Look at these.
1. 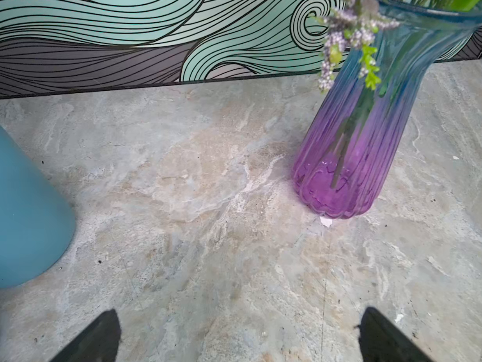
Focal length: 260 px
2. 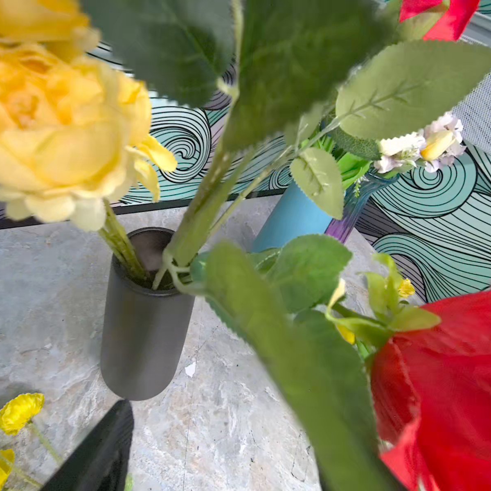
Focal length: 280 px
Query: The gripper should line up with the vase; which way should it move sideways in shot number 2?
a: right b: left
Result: b
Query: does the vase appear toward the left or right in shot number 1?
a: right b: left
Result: a
